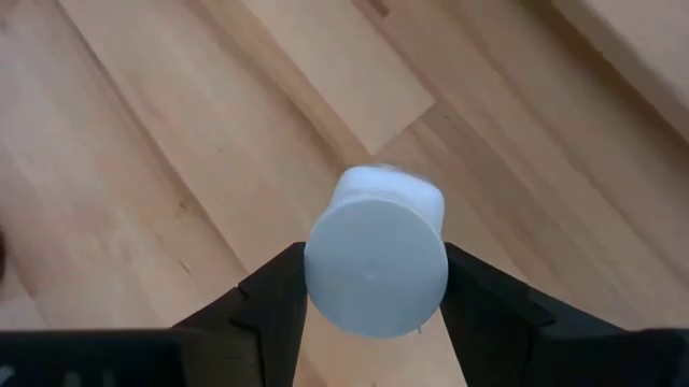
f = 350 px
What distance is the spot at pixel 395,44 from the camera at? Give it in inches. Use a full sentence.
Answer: The spot at pixel 395,44 has a depth from the camera of 7.0 inches.
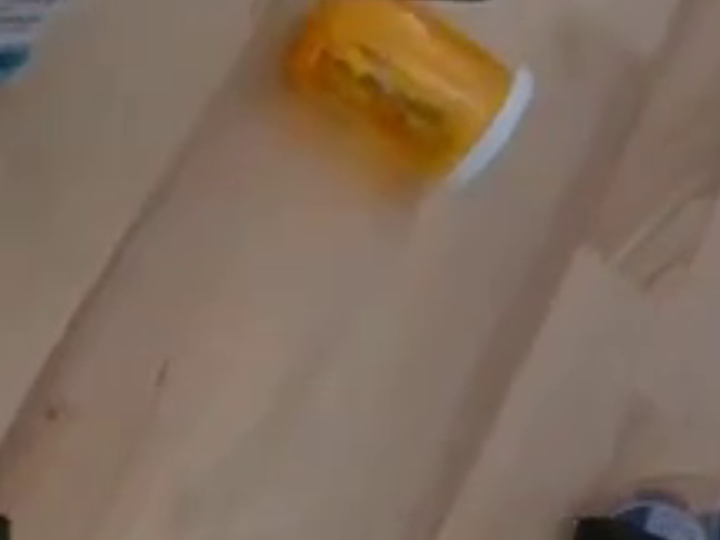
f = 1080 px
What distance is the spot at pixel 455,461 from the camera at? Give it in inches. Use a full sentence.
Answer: The spot at pixel 455,461 has a depth from the camera of 14.3 inches.
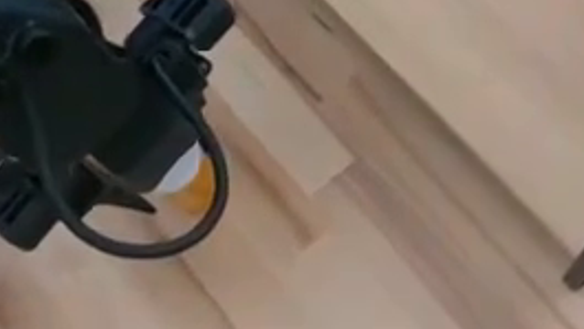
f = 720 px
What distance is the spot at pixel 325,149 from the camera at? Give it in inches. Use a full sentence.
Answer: The spot at pixel 325,149 has a depth from the camera of 19.9 inches.
